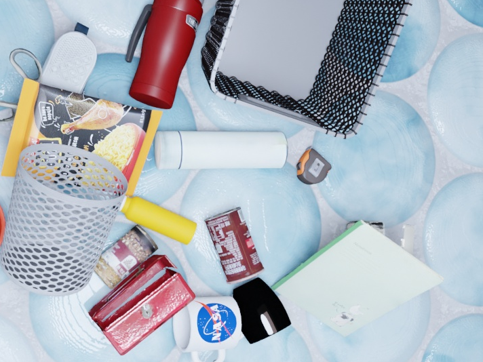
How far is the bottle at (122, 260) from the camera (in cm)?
104.5
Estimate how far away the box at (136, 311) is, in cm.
102.0
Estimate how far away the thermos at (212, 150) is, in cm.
108.9
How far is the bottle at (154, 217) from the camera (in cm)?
106.6
